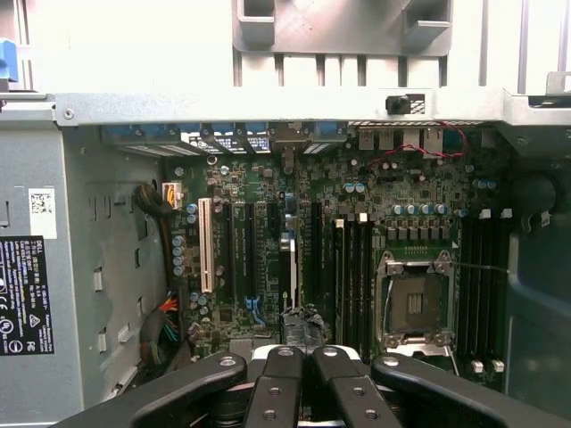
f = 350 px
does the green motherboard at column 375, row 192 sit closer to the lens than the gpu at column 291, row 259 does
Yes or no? no
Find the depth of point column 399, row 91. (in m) 0.174 m
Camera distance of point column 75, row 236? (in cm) 18.8 cm
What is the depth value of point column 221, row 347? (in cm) 33.9 cm
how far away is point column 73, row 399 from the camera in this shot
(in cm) 19.0 cm
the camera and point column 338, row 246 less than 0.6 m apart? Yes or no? yes
